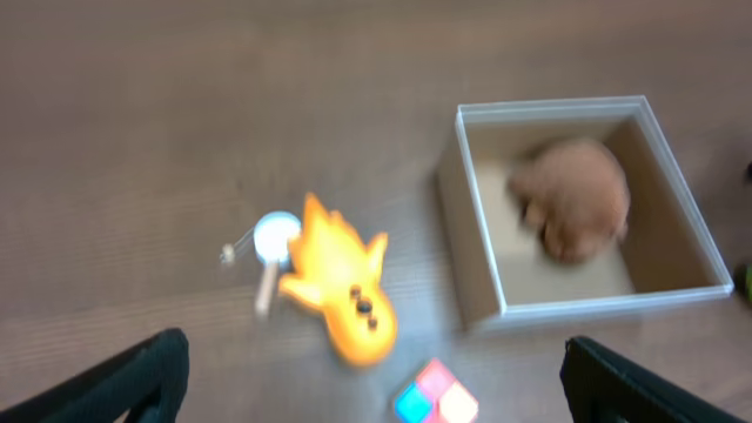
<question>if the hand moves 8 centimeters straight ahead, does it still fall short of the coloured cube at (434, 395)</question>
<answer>yep</answer>
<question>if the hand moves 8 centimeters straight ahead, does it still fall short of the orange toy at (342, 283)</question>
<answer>yep</answer>
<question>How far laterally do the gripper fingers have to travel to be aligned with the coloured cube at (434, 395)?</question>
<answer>From here, 4.5 centimeters right.</answer>
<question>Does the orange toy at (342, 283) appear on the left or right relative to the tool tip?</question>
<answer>Easy: left.</answer>
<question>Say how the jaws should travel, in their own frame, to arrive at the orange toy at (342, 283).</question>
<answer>Move 2.9 centimeters left, 12.5 centimeters down and 19.4 centimeters forward.</answer>
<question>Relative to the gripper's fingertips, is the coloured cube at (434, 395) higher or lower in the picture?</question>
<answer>In the picture, the coloured cube at (434, 395) appears lower than the gripper's fingertips.</answer>
